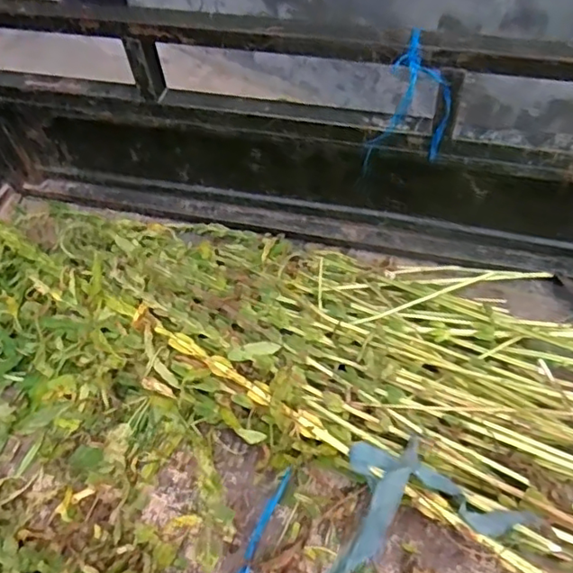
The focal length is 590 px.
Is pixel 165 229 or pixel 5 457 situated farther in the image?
pixel 165 229

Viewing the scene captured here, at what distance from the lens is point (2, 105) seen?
40.99 inches

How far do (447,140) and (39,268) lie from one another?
68.9 cm

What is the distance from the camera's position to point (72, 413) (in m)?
0.891

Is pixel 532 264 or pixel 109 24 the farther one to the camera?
pixel 532 264

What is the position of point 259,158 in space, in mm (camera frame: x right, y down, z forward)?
(-46, -217, 988)

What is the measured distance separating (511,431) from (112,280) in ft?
2.051

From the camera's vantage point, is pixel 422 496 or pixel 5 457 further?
pixel 5 457

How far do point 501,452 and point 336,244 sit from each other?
0.457 m

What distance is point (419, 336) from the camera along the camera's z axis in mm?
864

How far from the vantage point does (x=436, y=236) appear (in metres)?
1.007

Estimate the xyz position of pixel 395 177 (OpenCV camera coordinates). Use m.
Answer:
(0.179, -0.179, 0.955)

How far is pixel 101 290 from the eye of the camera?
912mm

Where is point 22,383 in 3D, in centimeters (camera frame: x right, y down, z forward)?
(-41.9, 15.4, 93.0)

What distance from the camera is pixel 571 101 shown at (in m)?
1.536

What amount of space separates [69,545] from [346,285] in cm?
55.5

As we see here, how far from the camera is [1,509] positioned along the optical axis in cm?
82.1

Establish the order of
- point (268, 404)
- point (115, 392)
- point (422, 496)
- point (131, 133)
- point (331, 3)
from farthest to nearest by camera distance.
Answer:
point (331, 3) > point (131, 133) > point (115, 392) > point (268, 404) > point (422, 496)

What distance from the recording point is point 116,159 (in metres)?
1.081

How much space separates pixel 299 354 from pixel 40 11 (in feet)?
2.049

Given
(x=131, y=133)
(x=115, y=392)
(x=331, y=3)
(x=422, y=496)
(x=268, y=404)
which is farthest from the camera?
(x=331, y=3)

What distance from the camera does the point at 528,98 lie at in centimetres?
158.9

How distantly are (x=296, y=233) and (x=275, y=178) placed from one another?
0.357ft
